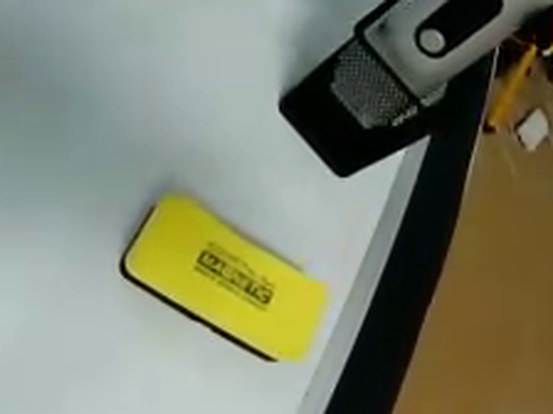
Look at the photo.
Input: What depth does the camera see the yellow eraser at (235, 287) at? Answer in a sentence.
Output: The depth is 27.2 cm.
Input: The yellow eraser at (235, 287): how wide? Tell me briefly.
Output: 5.1 cm wide.
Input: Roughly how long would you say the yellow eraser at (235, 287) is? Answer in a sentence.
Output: I make the yellow eraser at (235, 287) about 11.1 cm.
